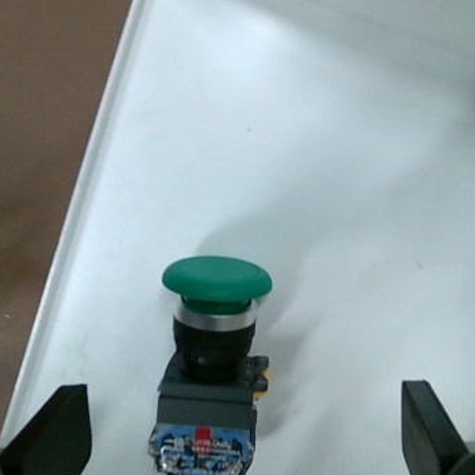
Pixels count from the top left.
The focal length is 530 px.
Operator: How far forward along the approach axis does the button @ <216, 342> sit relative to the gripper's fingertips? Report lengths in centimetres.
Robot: 2.0 cm in the pointing direction.
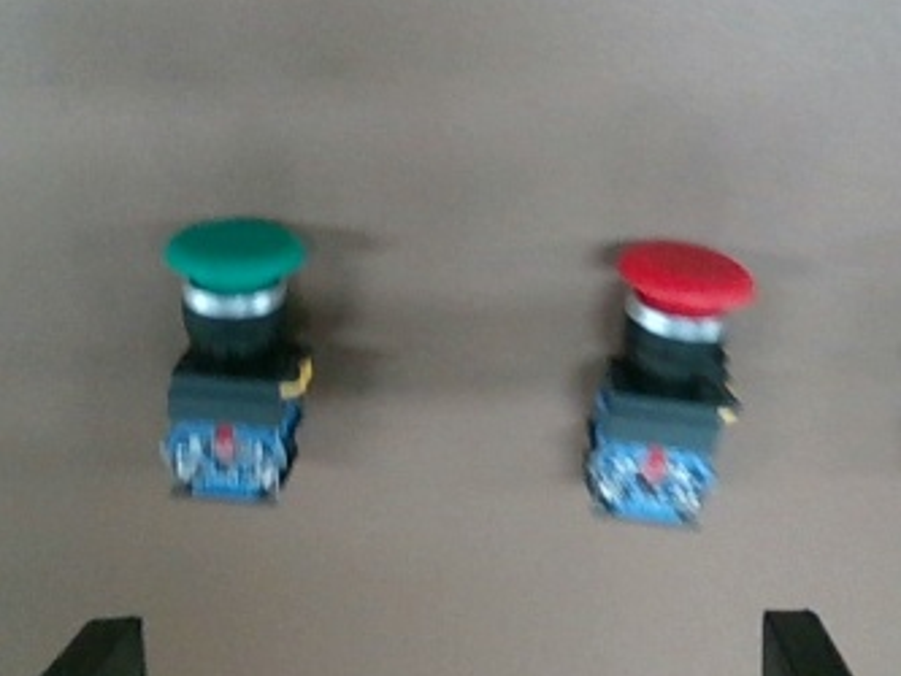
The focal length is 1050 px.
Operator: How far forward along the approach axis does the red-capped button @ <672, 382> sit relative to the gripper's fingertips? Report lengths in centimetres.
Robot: 13.3 cm in the pointing direction.
